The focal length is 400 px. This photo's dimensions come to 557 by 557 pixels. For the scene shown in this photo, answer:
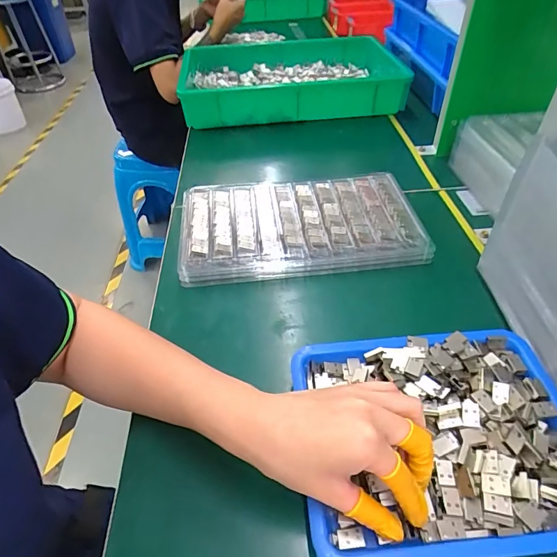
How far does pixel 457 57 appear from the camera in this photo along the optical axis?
0.620 m

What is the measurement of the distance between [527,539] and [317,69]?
93.7cm

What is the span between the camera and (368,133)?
2.456ft

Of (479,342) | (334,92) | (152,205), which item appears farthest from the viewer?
(152,205)

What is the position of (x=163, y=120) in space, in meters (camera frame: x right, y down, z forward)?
(-0.310, -0.427, 1.093)

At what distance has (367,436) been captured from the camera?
0.794 feet

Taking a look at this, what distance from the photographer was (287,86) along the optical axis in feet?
2.428

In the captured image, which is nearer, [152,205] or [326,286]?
[326,286]

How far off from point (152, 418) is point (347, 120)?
0.686 meters

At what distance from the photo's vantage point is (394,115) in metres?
0.784

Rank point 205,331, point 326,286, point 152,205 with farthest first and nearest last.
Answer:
1. point 152,205
2. point 326,286
3. point 205,331

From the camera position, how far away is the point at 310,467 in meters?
0.249

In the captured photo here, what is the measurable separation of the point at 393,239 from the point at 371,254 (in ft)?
0.109

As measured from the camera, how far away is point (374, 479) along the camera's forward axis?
0.294 m

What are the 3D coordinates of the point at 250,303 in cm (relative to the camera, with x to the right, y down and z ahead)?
(-3.2, 2.9, 45.9)

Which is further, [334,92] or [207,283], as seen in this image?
[334,92]

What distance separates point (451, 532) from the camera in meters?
0.271

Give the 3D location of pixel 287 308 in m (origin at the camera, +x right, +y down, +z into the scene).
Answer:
(0.010, 0.033, 0.446)

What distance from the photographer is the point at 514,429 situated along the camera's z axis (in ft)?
1.003

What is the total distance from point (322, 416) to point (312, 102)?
2.210ft

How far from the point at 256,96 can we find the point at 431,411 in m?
0.618

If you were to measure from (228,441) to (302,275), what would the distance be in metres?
0.245
